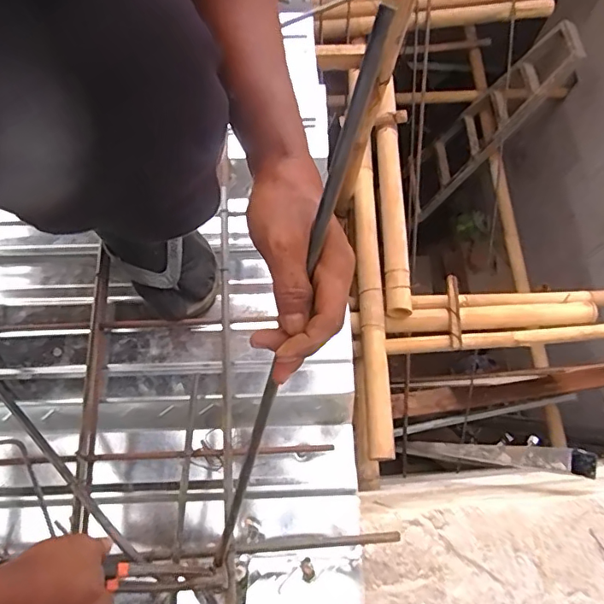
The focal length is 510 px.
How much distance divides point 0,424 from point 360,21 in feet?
7.029

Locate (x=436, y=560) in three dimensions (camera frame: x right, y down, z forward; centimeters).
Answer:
(15.7, 30.2, 59.7)

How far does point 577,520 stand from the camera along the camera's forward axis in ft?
2.052

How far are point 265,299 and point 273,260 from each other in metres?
0.433

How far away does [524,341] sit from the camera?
1.767 meters

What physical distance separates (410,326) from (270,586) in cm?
131.2

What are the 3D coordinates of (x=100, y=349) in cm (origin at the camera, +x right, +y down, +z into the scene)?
(-23.7, 5.6, 59.4)

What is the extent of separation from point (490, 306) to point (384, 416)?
0.639m

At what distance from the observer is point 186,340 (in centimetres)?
60.5

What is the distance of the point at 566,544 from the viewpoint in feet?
2.018

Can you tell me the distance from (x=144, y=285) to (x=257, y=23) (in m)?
0.352

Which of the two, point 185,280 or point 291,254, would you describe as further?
point 185,280

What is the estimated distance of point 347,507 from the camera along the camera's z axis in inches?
23.93

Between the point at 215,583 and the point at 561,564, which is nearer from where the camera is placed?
the point at 215,583

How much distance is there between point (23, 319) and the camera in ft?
2.007

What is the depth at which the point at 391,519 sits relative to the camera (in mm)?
610

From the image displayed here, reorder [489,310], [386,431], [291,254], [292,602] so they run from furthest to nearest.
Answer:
1. [489,310]
2. [386,431]
3. [292,602]
4. [291,254]

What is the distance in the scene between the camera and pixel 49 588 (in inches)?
13.97

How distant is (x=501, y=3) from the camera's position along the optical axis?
7.681 feet

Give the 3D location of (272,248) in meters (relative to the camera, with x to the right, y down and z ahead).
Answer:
(-0.018, -0.032, 0.306)

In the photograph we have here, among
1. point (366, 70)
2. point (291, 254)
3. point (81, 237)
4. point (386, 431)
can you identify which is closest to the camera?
point (366, 70)

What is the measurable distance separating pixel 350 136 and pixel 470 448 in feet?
3.600
